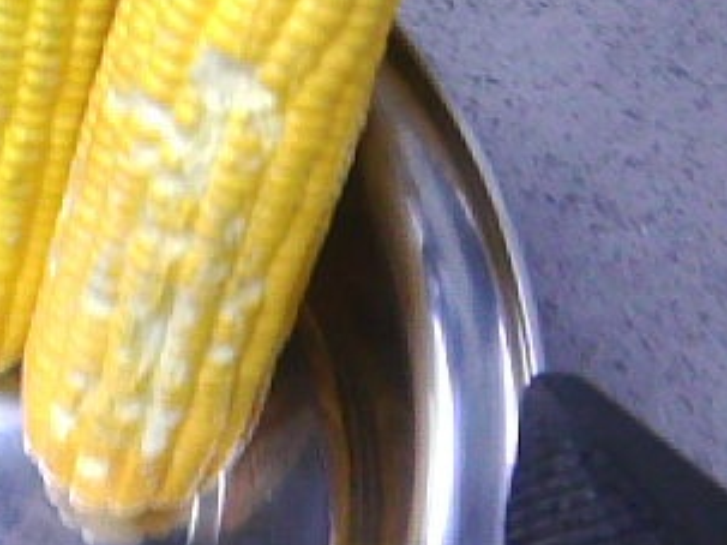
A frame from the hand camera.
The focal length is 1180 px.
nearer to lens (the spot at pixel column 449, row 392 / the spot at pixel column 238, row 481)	spot at pixel column 449, row 392
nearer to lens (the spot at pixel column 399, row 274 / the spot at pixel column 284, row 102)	spot at pixel column 284, row 102
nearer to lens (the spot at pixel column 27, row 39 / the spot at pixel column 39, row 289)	spot at pixel column 27, row 39
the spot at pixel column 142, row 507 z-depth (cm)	25.0
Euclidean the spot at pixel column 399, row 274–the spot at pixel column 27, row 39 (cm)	8.1
